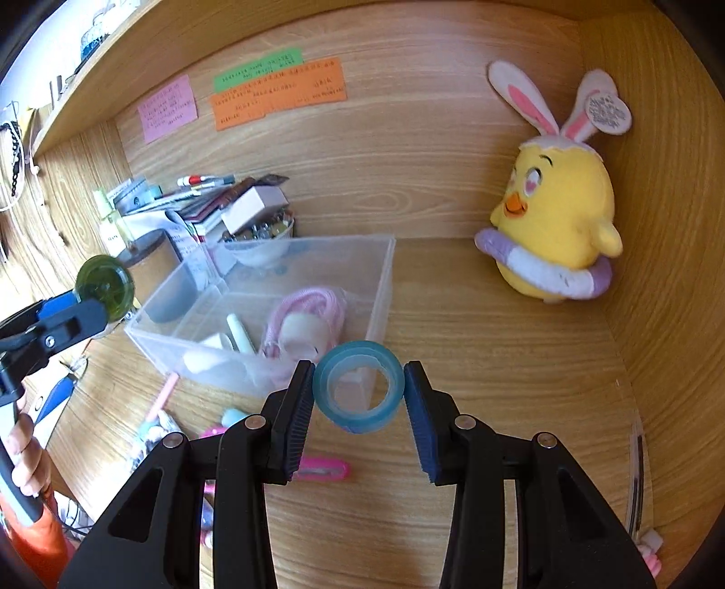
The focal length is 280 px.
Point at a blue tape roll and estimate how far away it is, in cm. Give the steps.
Position in the image: (348, 356)
Opposite edges: (316, 366), (399, 403)
Apparent size = sqrt((399 - 316)^2 + (403 - 366)^2) = 91 px
Real size: about 3.8 cm
Distance from the camera = focal length * real size / apparent size = 280 * 3.8 / 91 = 11.7 cm
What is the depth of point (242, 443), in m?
0.066
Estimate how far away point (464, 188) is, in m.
0.335
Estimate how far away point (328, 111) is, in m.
0.300
